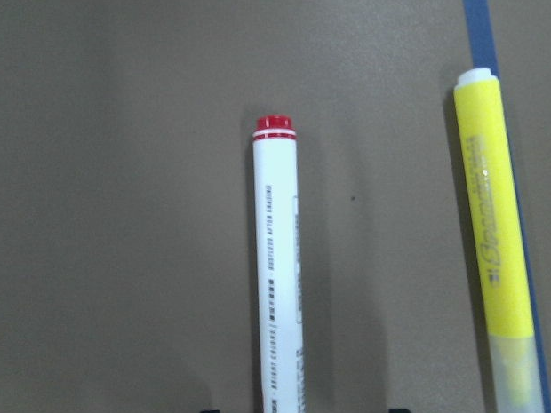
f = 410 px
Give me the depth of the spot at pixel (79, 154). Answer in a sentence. The spot at pixel (79, 154) sits about 15.7 cm away.
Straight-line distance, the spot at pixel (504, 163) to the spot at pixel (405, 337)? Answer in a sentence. My estimate is 7.5 cm.
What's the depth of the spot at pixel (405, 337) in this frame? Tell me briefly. About 15.9 cm.
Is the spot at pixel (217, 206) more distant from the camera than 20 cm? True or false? false
